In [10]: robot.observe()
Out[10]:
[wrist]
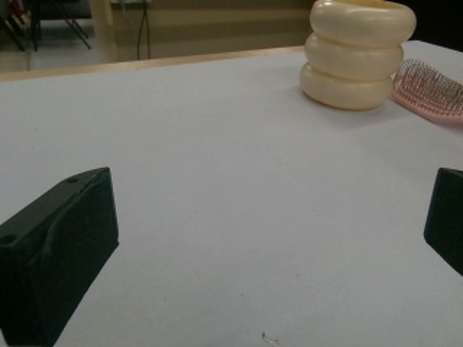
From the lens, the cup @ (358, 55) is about thirty centimetres away.
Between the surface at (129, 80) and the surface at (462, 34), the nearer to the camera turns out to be the surface at (129, 80).
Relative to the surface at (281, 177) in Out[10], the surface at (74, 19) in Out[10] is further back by two hundred seventy-two centimetres.
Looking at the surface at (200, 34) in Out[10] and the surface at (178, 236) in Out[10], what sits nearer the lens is the surface at (178, 236) in Out[10].
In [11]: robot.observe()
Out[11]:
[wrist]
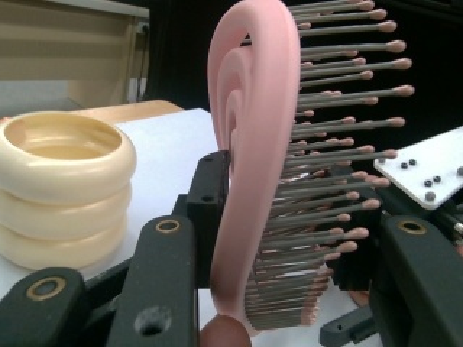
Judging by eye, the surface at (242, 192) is six centimetres from the camera.
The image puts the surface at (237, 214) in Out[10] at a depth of twenty centimetres.
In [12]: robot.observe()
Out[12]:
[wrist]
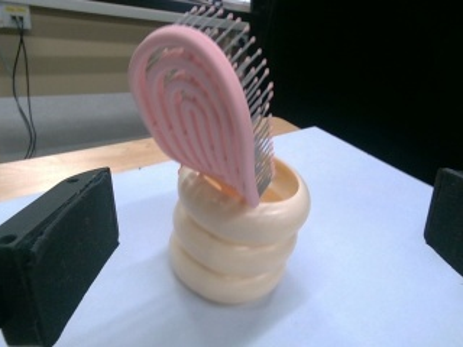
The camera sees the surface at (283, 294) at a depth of twenty-seven centimetres.
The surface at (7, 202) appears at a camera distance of thirty centimetres.
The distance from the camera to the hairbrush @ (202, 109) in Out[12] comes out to sixteen centimetres.
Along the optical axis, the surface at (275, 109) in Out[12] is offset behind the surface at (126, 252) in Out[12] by one hundred twenty-eight centimetres.
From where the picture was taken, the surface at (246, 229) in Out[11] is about seven centimetres away.
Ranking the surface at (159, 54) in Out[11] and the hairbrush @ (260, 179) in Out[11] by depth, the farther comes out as the surface at (159, 54) in Out[11].
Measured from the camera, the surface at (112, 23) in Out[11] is one hundred sixty-four centimetres away.
